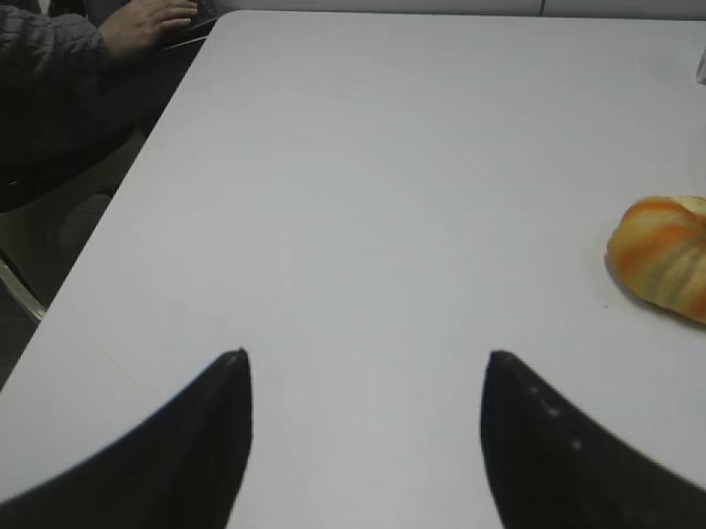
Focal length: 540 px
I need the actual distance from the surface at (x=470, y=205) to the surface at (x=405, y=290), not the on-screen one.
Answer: approx 10.4 cm
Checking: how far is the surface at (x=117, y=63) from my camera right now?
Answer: It's roughly 75.4 cm from the lens.
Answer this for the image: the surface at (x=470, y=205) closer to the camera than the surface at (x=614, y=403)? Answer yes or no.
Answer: no
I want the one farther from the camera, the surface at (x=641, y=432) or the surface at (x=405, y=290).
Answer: The surface at (x=405, y=290) lies farther out.
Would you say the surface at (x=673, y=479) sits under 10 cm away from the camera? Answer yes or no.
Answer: yes
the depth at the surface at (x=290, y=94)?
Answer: It's about 57.1 cm away.
